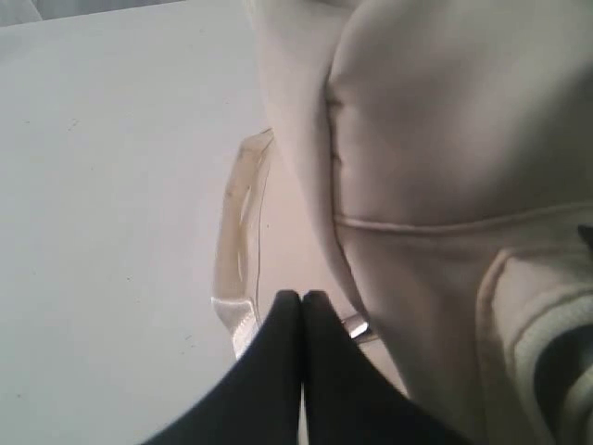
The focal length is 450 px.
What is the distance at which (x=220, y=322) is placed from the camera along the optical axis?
0.804 ft

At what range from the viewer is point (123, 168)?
0.370 meters

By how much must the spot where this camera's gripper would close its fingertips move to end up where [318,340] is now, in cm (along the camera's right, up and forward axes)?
(0.3, 0.5, -3.0)

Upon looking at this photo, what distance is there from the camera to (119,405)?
0.713 ft

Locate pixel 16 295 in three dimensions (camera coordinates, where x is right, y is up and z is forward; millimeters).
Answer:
(-171, -57, 282)

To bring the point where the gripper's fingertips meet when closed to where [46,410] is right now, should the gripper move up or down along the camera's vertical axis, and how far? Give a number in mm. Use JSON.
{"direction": "down", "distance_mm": 68}

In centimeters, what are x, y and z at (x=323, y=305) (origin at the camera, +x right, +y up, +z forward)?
(0.7, -2.4, 10.6)

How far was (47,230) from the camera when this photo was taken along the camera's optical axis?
12.78 inches

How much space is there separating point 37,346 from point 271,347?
218 mm

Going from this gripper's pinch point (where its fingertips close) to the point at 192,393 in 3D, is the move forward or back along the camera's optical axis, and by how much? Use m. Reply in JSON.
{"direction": "forward", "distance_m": 0.096}

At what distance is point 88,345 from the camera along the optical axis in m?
0.246

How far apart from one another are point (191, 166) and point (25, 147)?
17.3cm

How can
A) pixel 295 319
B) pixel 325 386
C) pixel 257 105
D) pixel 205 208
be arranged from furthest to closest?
pixel 257 105 > pixel 205 208 > pixel 295 319 > pixel 325 386

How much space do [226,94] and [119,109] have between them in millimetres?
105

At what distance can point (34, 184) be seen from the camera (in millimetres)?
370

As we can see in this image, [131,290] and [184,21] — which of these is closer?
[131,290]

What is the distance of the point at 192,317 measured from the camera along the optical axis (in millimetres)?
249

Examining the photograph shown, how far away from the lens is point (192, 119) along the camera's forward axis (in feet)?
1.359

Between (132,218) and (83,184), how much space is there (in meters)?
0.070

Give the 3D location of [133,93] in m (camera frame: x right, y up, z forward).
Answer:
(-0.165, 0.111, 0.468)

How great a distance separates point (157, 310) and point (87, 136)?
228 millimetres

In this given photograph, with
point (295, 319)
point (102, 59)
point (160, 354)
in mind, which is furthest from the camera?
point (102, 59)

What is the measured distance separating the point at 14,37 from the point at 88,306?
1.830 feet

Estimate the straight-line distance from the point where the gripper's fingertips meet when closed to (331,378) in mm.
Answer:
43

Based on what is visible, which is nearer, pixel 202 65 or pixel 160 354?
pixel 160 354

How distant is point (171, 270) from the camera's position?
27.8 centimetres

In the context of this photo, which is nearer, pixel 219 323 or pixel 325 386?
pixel 325 386
